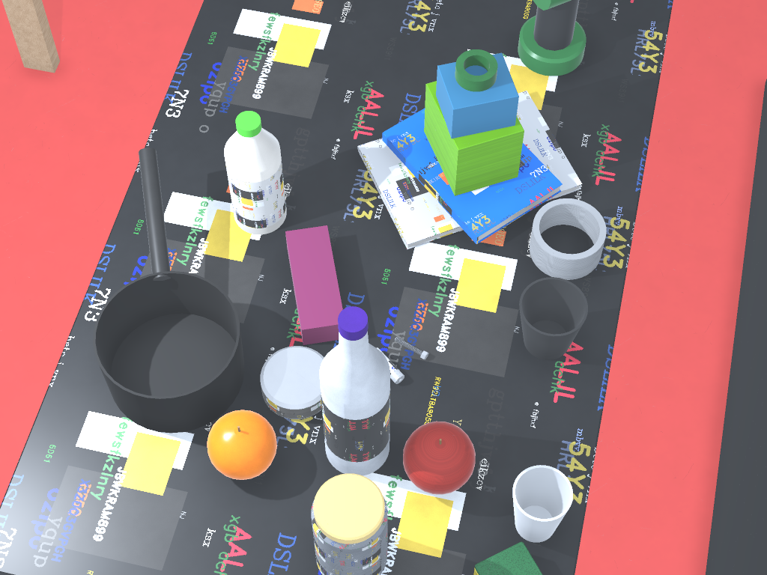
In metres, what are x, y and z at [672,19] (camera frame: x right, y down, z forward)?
(0.665, -0.616, 3.243)

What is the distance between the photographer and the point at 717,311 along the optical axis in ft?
9.316

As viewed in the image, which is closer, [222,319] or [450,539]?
[450,539]

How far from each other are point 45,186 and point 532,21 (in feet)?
4.596

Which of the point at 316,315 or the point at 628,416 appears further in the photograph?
the point at 628,416

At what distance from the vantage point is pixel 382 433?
1.575 metres

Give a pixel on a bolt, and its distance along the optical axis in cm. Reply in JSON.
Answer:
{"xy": [413, 348], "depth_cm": 172.3}

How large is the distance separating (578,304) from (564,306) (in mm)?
31

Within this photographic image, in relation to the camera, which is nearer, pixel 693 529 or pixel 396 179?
pixel 396 179

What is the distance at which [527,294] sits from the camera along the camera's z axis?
168.7 centimetres

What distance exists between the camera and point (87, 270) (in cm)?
288.9

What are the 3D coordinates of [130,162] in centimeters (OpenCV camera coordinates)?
(-54.4, -26.8, 303.1)

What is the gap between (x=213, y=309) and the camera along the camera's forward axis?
1720 millimetres

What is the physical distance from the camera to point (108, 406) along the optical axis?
66.51 inches

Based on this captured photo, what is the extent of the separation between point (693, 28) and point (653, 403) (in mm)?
977

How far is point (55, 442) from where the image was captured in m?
1.665

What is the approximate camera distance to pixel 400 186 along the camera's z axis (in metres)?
1.842

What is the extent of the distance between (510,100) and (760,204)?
1266 mm
